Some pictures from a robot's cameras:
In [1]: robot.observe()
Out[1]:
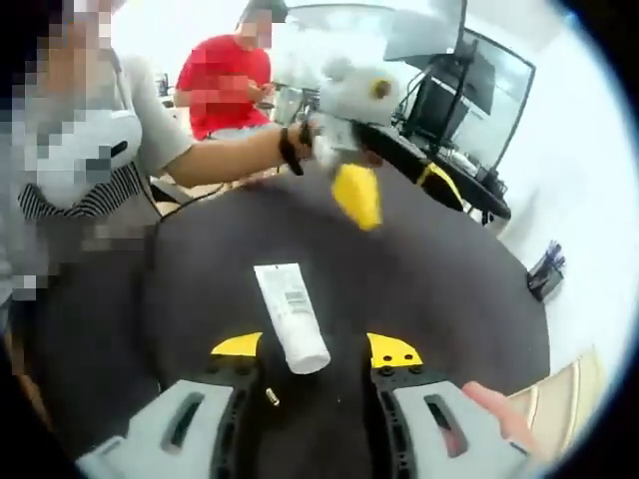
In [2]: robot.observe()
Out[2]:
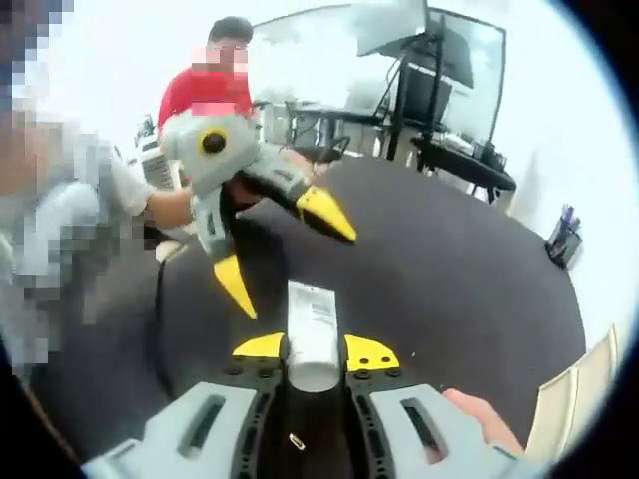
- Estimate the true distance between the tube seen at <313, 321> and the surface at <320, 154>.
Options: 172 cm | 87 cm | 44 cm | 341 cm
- 172 cm
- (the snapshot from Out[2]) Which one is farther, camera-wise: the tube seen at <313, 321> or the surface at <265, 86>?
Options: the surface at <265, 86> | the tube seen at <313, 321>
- the surface at <265, 86>
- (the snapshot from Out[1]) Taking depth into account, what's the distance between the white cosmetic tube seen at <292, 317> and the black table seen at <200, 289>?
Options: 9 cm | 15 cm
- 9 cm
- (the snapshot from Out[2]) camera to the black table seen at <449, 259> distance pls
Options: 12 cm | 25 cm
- 25 cm
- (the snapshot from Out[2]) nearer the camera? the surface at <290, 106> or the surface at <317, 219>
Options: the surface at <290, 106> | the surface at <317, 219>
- the surface at <317, 219>
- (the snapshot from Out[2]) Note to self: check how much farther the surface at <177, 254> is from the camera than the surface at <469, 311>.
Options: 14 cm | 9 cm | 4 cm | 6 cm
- 4 cm
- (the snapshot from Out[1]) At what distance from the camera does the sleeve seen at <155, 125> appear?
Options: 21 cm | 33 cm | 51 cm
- 21 cm
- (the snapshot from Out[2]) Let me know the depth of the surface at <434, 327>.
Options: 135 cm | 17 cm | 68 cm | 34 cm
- 17 cm
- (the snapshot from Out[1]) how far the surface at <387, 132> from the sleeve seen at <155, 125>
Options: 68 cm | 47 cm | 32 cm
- 32 cm
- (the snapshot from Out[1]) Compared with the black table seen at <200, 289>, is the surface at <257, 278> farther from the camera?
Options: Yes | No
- Yes
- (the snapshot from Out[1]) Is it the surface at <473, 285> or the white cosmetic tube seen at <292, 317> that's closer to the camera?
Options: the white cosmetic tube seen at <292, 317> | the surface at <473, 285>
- the white cosmetic tube seen at <292, 317>
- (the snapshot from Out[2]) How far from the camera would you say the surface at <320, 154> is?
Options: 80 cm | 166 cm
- 166 cm
